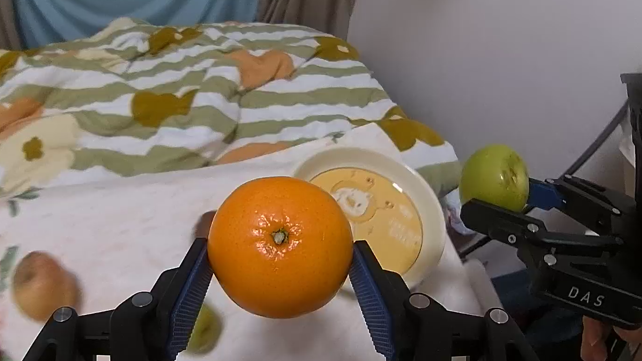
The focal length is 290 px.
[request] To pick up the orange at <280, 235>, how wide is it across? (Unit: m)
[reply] ~0.054 m
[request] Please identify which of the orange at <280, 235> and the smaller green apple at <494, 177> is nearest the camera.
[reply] the orange
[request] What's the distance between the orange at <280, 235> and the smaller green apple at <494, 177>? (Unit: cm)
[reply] ~12.8 cm
